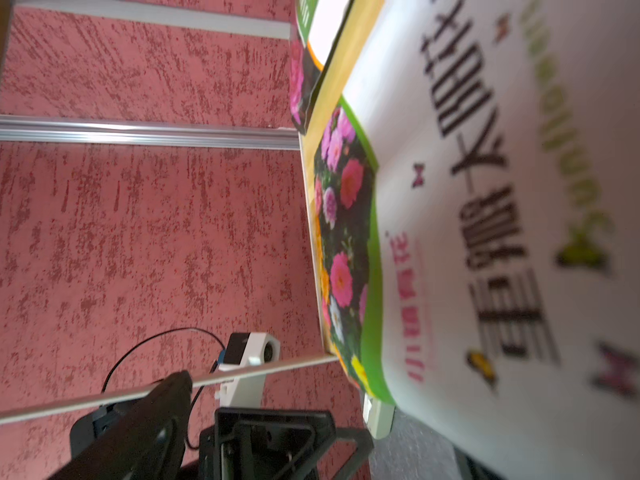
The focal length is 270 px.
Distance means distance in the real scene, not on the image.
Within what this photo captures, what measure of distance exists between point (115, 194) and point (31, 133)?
0.183m

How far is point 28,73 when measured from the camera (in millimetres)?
419

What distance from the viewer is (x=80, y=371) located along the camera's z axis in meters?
0.451

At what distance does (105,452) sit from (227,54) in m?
0.523

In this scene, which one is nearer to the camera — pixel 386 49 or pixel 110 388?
pixel 386 49

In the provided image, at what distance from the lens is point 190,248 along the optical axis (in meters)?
0.548

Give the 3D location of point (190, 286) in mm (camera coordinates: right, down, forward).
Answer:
(-260, 86, 531)

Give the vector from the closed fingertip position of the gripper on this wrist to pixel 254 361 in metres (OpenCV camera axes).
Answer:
(-0.060, 0.058, 0.158)

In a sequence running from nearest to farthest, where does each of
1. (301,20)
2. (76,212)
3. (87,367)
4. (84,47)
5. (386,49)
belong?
(386,49) → (301,20) → (84,47) → (87,367) → (76,212)

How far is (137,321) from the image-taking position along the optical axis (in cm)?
49.2

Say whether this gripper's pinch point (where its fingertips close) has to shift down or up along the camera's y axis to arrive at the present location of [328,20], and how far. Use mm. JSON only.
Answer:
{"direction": "up", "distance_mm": 129}

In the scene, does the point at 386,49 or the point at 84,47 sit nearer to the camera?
the point at 386,49

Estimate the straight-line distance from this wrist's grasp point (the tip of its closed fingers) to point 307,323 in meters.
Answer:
0.495

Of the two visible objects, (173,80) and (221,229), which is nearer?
(173,80)

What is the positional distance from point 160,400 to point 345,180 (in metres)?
0.087

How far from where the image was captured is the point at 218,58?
449 millimetres

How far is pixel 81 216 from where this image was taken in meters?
0.507

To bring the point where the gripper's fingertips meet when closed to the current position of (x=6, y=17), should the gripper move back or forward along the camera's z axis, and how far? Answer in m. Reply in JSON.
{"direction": "forward", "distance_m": 0.047}

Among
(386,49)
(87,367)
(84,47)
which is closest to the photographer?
(386,49)

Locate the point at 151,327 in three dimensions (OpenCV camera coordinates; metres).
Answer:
(-0.314, 0.151, 0.495)

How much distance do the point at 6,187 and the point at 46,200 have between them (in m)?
0.069

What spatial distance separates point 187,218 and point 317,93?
0.518 metres

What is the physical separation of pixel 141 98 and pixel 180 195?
18.2cm

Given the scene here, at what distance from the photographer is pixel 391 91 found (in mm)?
72

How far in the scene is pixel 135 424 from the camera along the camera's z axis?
69 millimetres

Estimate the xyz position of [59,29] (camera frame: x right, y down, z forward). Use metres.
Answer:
(-0.373, -0.280, 0.366)

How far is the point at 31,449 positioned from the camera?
41.2cm
